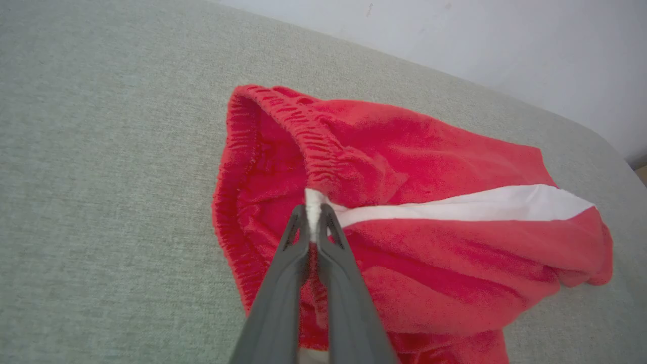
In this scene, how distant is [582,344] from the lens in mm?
167

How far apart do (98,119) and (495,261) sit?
25.8 cm

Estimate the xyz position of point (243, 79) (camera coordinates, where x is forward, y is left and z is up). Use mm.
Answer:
(204, 64, 77)

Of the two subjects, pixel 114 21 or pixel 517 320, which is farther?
pixel 114 21

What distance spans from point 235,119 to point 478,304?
0.164 meters

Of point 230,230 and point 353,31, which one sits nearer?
point 230,230

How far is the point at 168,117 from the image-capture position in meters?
0.162

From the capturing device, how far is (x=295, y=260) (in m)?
0.073

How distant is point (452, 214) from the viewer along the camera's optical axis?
163 millimetres

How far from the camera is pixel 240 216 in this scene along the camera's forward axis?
0.453ft

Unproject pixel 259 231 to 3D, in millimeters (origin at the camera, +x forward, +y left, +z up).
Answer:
(133, 33, -31)

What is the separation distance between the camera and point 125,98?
162mm

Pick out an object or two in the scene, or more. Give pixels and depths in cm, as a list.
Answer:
- garment [429, 263]: 13.8 cm

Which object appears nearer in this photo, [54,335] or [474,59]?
[54,335]

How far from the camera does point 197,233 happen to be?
0.129 meters

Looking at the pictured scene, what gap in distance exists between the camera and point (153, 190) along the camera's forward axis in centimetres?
13.5

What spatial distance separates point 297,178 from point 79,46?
7.77 inches

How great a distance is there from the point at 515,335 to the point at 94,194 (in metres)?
0.261
